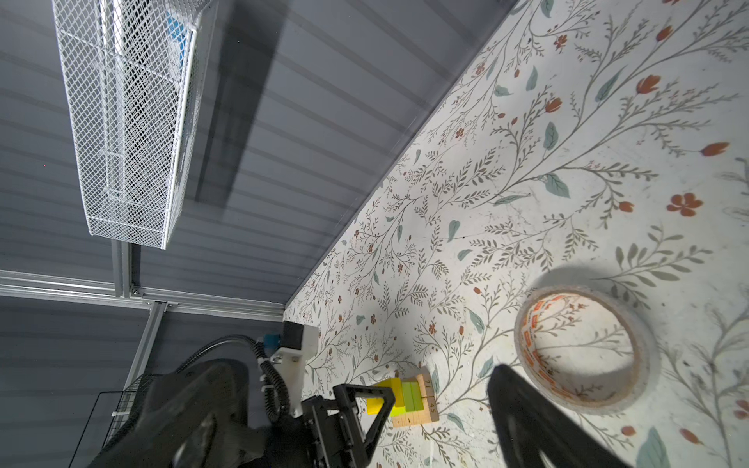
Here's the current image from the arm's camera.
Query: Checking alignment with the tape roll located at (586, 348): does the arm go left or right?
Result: With respect to the fingers, the tape roll located at (586, 348) is located on the right.
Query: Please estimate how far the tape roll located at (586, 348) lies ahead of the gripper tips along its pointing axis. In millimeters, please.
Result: Along the tool axis, the tape roll located at (586, 348) sits beyond the tool tip by 92 millimeters.
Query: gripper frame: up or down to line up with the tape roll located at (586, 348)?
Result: For pointing at the tape roll located at (586, 348), the required vertical shift in the gripper's own frame is down.
